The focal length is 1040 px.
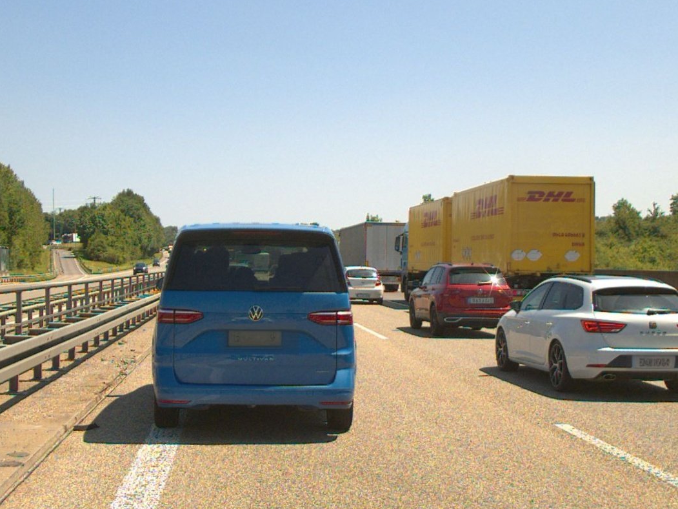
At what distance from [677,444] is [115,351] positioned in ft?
32.9

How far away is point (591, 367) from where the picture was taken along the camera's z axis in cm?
1281

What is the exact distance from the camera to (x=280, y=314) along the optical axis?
9.12m

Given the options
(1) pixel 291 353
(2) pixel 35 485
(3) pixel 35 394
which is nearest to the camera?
(2) pixel 35 485

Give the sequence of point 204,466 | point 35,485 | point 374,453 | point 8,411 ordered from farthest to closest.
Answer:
point 8,411 → point 374,453 → point 204,466 → point 35,485

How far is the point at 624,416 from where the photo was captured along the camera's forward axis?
11092 mm

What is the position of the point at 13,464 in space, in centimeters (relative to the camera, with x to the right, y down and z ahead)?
(-234, 144, 735)

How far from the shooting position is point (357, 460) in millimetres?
8135

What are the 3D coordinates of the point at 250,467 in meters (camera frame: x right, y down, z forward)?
(-0.67, 1.54, 7.88)

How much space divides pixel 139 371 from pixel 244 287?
6.05 metres

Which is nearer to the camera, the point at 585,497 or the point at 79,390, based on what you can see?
the point at 585,497

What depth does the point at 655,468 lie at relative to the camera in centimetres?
819

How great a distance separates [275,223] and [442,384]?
496cm

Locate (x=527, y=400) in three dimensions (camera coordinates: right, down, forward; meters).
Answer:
(2.17, 1.60, 12.22)

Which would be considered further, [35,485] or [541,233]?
[541,233]

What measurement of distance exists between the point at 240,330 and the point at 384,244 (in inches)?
2091

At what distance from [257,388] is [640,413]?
4.56 metres

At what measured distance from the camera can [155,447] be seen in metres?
8.61

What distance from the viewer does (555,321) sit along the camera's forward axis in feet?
45.6

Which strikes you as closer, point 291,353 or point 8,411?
point 291,353

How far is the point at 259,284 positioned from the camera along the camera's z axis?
916cm

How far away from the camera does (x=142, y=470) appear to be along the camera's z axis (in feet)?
24.9

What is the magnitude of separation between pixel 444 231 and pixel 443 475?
31703 millimetres
